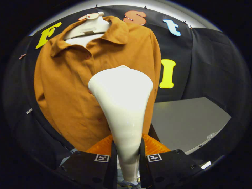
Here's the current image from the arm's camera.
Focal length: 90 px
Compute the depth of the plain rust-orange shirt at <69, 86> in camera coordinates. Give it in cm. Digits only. 18.5
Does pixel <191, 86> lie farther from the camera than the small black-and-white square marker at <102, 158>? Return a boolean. True
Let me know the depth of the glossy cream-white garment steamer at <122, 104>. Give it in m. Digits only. 0.098
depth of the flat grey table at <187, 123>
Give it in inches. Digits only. 9.7
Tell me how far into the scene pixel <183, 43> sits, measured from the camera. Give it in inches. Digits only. 22.6
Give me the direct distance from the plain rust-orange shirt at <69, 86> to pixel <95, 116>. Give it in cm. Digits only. 11.5
